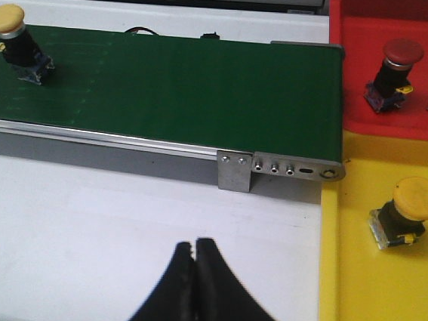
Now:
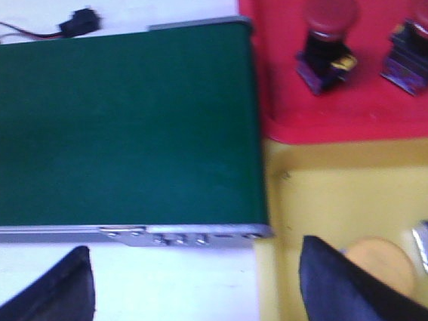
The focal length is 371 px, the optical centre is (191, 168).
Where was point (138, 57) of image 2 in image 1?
[261, 54]
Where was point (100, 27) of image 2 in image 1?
hidden
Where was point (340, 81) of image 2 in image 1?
[396, 107]
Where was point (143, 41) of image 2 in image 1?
[265, 47]
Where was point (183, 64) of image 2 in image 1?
[292, 63]
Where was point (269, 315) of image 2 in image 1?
[329, 238]
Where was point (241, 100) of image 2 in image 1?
[331, 89]
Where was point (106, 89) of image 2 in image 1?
[236, 69]
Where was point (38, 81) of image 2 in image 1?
[189, 57]
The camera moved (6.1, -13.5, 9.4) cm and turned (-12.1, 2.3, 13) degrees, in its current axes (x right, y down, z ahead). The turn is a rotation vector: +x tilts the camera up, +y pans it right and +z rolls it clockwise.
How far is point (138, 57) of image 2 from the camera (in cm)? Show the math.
Match in image 1: (261, 54)
Lens distortion: small
Corrected for the turn = (261, 54) rotated by (12.1, -2.3, -13) degrees = (213, -51)
Parallax in y = -51 − 57 = -108 px
Pixels from centre = -51 − 168 = -219 px
Depth = (focal length × move down − pixels from centre × move ahead) / parallax = (371 × (-13.5) − (-219) × 9.4) / (-108) = (-5008.5 − (-2058.6)) / (-108) = -2949.9 / (-108) = 27.3 cm
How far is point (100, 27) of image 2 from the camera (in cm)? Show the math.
Match in image 1: hidden, so can't triangulate
Depth by eye ≈ 38.6 cm
